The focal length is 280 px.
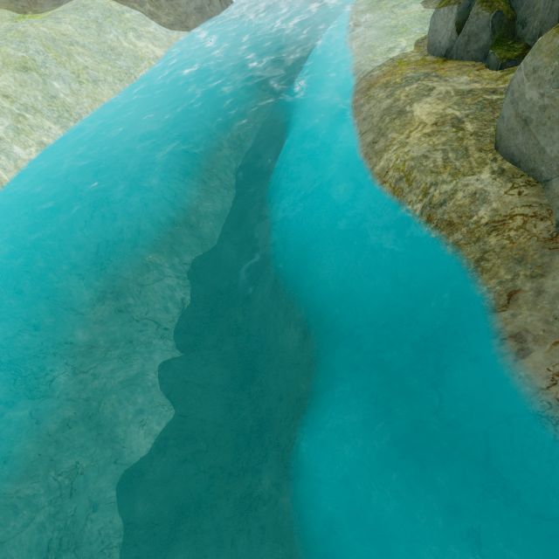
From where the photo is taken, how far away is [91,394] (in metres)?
12.2

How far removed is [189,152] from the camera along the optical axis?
18.6 meters

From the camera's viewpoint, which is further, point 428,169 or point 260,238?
point 260,238

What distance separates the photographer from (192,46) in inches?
870

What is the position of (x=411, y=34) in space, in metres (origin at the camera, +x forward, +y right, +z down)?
(13.52, 6.40, -11.85)

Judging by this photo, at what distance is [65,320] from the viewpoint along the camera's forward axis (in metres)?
13.5

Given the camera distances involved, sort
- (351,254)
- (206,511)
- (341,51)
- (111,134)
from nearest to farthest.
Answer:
(351,254)
(206,511)
(341,51)
(111,134)

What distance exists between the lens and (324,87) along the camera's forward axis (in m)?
14.4

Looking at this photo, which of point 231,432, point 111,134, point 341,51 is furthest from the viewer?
point 111,134

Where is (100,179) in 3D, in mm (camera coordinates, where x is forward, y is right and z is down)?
(16141, -10315, -5775)

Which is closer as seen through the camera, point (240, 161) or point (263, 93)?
point (240, 161)

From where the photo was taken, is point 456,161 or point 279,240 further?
point 279,240

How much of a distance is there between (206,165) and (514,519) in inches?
828

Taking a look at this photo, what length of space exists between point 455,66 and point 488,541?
1380cm

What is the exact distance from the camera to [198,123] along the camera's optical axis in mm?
19594

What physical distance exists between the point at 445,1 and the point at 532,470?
15.3 metres

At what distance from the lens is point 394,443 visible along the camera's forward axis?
674 centimetres

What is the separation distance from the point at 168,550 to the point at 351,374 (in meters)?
9.81

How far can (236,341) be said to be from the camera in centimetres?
1636

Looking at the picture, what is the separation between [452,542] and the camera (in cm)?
532

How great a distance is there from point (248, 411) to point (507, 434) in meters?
11.8

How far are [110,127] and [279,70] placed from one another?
17.6 m

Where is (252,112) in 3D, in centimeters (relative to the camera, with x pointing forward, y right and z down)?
(2227, -212, -1332)
